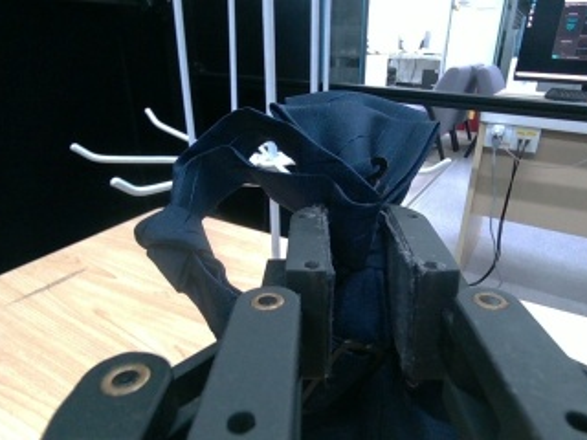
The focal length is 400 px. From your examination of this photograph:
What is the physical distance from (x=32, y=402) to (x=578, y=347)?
0.493 metres

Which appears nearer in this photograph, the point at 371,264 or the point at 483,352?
the point at 483,352

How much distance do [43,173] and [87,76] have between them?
0.311m

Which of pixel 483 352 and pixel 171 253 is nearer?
pixel 483 352

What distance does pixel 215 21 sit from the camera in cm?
132.6

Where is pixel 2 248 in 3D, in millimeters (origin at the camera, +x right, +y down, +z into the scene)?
(-780, 77, 1124)

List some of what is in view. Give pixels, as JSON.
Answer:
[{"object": "dark blue bow tie", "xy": [303, 156]}]

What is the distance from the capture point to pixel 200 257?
0.104 metres

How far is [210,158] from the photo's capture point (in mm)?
125

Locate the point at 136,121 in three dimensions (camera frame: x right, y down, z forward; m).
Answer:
(-0.524, -0.330, 1.378)

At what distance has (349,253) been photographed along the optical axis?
0.106 metres

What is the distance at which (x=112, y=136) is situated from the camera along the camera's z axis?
132.2 cm

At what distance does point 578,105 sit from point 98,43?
1.319 metres

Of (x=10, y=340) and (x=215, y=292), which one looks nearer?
(x=215, y=292)

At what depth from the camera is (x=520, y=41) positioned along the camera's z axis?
1.465 metres

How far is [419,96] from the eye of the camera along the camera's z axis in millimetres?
1066

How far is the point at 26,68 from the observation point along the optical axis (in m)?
1.084

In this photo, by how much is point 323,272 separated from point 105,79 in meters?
1.389
